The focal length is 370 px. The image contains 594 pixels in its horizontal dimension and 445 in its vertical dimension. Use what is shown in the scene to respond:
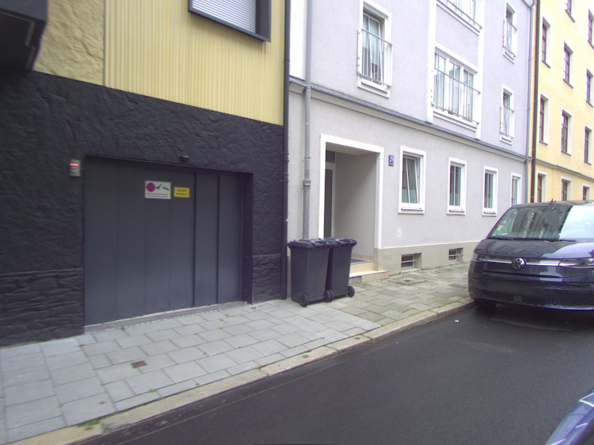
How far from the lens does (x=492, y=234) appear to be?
6.72 m

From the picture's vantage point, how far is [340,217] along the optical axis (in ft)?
31.1

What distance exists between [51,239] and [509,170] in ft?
46.3

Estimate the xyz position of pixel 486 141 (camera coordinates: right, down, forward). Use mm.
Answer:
(6044, -2491, 11780)

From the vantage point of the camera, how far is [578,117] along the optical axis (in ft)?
63.4

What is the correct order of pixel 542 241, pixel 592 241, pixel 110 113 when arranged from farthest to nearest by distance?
pixel 542 241, pixel 592 241, pixel 110 113

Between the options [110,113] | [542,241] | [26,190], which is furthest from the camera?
[542,241]

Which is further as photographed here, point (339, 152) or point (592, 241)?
point (339, 152)

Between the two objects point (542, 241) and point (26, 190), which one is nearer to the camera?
point (26, 190)

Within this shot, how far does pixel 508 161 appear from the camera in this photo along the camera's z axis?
13.3m

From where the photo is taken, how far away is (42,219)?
4.27 metres

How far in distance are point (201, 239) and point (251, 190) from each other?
3.78 feet

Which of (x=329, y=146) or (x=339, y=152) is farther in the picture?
(x=339, y=152)

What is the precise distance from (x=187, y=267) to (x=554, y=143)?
58.2 ft

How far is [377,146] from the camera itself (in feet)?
27.4

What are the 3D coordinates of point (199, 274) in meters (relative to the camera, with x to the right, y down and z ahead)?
(-1.58, 0.82, 5.96)

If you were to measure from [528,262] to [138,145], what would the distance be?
5.86 m

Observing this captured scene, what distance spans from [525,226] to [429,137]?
333 centimetres

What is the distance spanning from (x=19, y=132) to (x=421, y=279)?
7498 mm

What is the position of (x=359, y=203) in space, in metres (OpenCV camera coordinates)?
(1.54, -0.46, 9.00)

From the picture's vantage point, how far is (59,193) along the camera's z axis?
4348mm

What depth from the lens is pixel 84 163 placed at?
477cm

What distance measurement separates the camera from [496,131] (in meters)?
12.6
